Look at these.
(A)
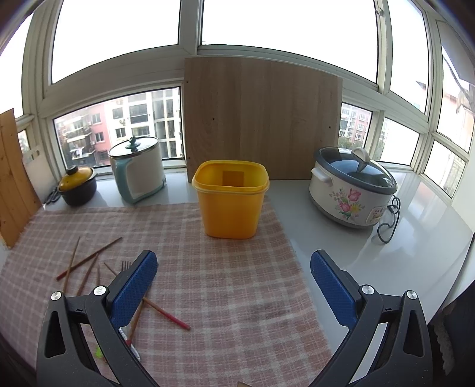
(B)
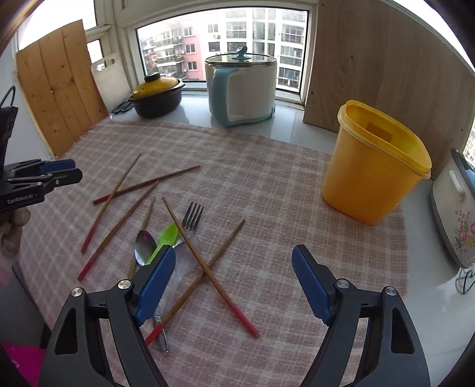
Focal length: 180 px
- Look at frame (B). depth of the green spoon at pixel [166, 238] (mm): 230
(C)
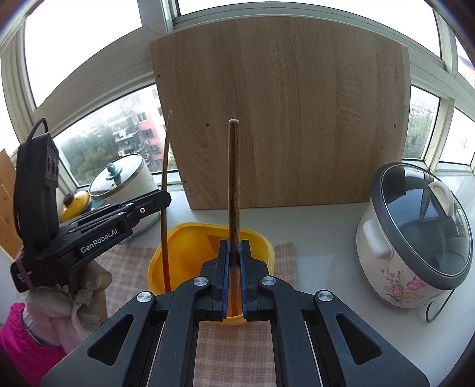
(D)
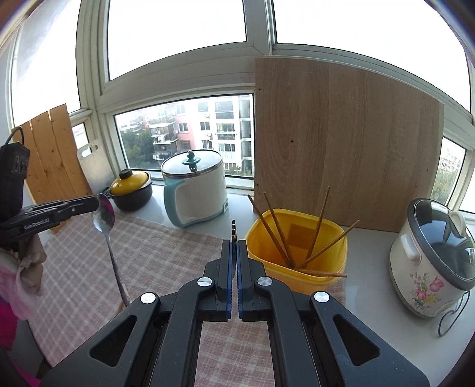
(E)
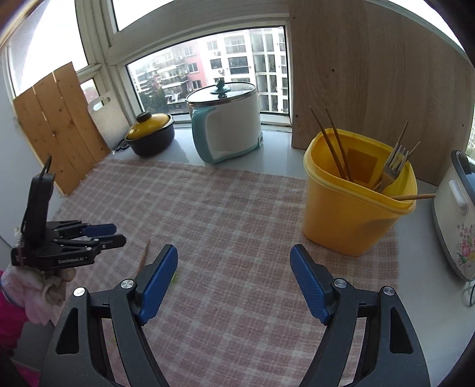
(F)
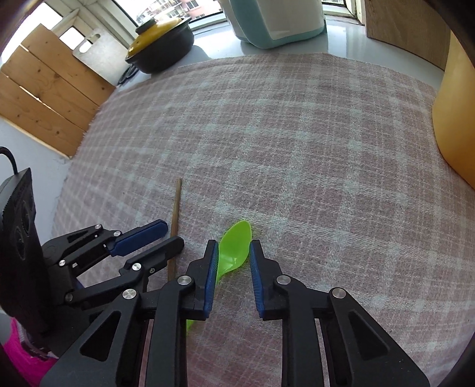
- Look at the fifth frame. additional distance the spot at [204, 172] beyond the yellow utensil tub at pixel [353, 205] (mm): 254
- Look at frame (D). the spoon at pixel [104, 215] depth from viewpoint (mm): 194
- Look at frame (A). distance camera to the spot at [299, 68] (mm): 464
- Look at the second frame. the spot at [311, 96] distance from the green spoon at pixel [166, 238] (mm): 431
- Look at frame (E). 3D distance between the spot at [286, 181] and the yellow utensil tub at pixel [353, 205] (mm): 202
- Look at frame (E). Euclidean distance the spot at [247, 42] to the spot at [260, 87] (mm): 152
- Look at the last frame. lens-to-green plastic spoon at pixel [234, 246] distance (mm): 134
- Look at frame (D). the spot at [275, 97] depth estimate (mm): 369
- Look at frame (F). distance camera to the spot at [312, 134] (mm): 143
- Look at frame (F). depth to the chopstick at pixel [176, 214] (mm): 168
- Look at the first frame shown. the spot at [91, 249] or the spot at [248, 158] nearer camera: spot at [91, 249]
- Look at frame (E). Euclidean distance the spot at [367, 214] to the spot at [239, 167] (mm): 301
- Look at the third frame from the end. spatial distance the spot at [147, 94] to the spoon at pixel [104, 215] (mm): 486
